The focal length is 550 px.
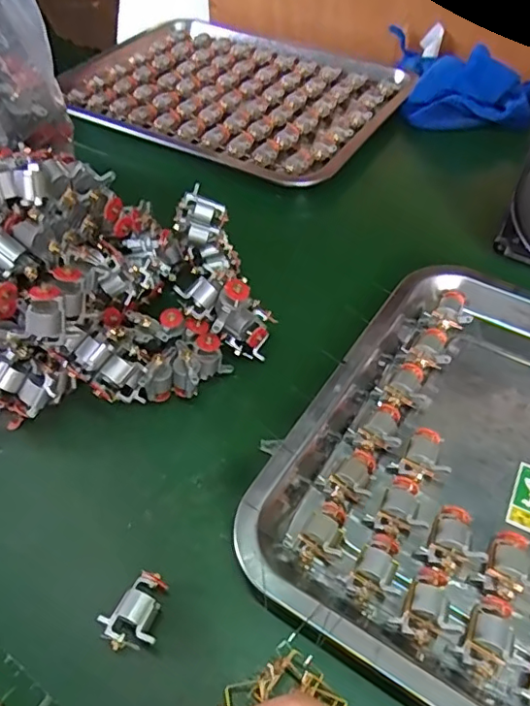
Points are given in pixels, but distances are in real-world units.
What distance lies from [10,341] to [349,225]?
0.29 m

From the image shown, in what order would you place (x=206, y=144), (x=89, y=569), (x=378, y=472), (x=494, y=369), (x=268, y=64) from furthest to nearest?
(x=268, y=64)
(x=206, y=144)
(x=494, y=369)
(x=378, y=472)
(x=89, y=569)

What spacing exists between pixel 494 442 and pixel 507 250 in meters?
0.17

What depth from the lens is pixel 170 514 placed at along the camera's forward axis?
0.30 m

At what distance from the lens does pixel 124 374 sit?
12.64 inches

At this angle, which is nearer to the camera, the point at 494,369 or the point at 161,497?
the point at 161,497

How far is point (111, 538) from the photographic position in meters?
0.29

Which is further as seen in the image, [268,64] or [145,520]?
[268,64]

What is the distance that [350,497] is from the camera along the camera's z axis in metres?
0.29

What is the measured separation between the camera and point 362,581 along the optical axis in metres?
0.26

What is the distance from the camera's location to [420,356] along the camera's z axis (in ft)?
1.14

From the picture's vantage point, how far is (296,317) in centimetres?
38.0

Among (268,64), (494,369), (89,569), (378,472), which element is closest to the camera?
(89,569)

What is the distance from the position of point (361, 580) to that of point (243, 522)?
0.208 feet

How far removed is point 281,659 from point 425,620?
67 mm

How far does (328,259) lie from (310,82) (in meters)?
0.28

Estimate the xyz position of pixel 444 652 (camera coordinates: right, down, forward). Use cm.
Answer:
(8.3, 13.9, 25.8)

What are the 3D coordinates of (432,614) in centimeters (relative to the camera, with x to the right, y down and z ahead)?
(7.5, 11.6, 24.7)

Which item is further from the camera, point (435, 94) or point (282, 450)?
point (435, 94)

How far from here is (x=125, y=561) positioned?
28.2 cm

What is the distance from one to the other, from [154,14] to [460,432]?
90.3 cm

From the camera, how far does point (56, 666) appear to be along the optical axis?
250 millimetres

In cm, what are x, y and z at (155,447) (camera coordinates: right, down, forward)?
(-6.4, 5.5, 32.5)
